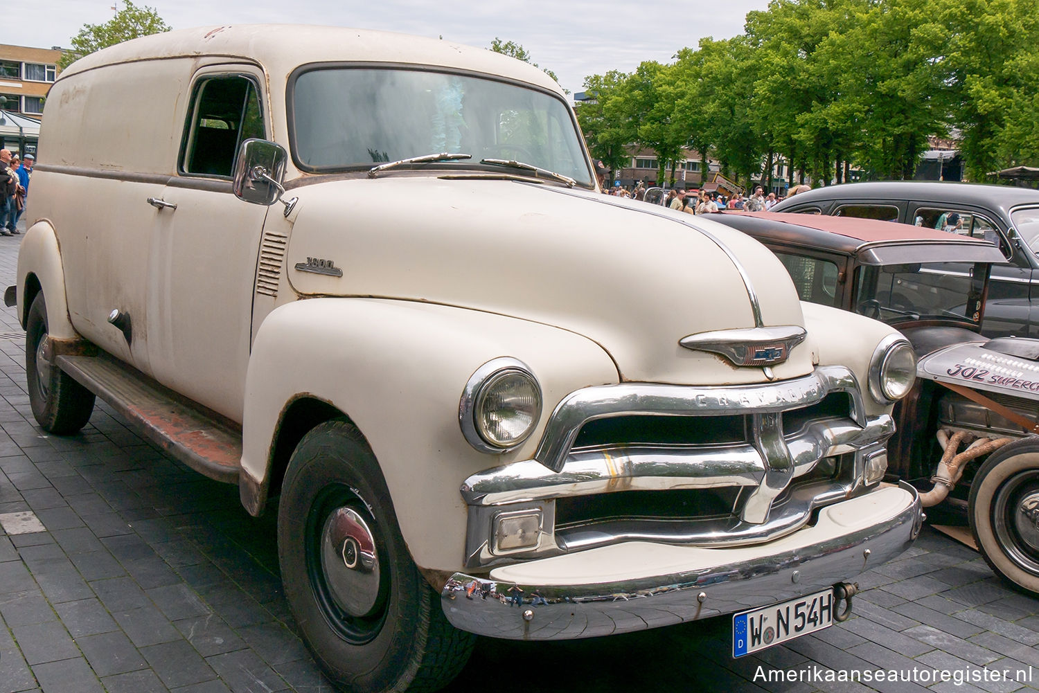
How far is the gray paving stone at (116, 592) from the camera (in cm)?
372.7
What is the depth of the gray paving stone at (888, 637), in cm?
375.0
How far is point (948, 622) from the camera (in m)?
3.955
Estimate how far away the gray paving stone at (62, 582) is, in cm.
379.1
